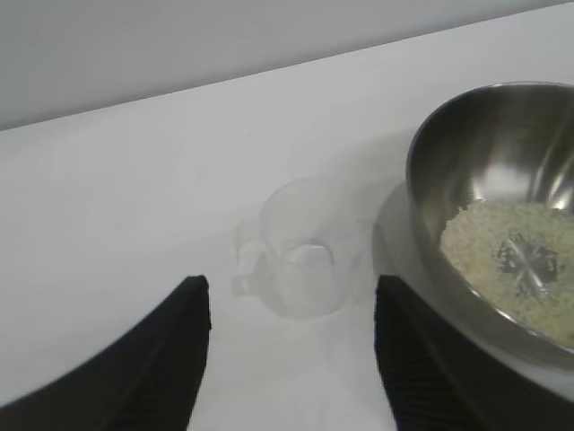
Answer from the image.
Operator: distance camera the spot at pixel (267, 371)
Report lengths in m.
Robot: It's 0.299 m away.
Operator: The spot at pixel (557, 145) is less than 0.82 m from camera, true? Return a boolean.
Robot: True
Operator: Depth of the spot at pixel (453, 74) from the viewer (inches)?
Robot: I'd say 19.7 in.
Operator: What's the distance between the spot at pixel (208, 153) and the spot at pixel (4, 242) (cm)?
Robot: 17.4 cm or so.
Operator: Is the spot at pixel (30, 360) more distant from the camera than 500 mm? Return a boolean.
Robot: False
